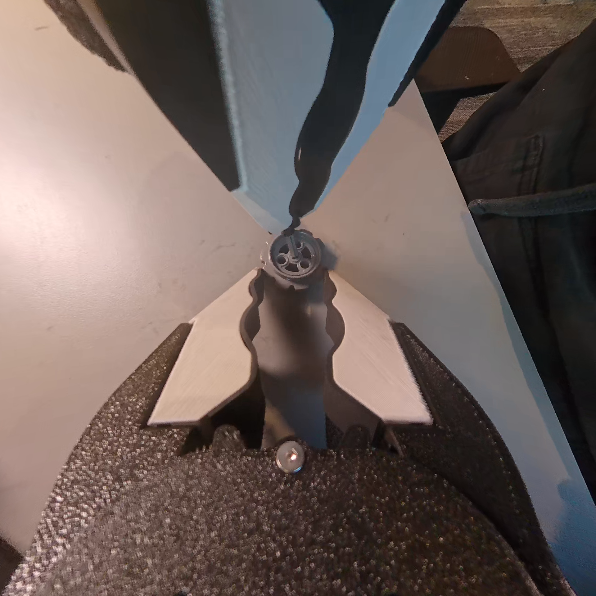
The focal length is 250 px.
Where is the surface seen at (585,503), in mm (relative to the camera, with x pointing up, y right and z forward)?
(-114, 160, 139)

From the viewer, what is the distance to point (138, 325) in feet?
0.464

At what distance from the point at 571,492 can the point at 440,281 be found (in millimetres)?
136

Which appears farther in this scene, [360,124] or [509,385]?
[509,385]

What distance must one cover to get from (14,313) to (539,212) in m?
0.302

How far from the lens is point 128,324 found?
141 millimetres

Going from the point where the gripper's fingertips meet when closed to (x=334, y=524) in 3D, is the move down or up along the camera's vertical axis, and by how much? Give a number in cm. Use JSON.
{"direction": "down", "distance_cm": 5.3}

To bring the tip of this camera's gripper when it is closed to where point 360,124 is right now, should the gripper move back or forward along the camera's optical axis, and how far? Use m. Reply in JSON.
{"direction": "back", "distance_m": 0.071}

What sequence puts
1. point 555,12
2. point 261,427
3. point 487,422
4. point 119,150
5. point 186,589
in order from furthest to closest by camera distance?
point 555,12
point 119,150
point 261,427
point 487,422
point 186,589

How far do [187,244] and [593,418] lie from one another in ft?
0.812

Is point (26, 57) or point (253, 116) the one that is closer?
point (253, 116)

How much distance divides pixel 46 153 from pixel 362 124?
0.203 m

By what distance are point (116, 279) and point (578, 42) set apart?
31.5cm

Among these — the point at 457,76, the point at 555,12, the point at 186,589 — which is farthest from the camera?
the point at 555,12

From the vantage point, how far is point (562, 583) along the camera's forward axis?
0.041 metres

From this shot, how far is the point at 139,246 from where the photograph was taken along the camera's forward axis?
153mm

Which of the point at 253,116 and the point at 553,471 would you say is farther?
the point at 553,471

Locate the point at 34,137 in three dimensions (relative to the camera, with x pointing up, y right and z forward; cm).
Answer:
(10.5, -17.2, 16.3)

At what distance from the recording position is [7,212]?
0.150 metres

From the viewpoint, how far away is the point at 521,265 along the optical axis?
157 millimetres

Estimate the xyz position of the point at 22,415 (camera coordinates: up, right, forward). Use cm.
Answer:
(-5.9, -13.8, 12.5)

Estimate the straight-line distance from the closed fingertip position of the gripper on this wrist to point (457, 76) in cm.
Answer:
35.9

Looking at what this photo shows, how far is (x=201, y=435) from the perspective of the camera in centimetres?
6.2

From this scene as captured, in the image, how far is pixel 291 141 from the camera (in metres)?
0.066

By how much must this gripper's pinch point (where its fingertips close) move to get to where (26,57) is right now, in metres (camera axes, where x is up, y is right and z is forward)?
(0.157, -0.193, 0.026)

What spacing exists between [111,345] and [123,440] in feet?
0.330

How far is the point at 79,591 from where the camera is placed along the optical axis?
1.44 inches
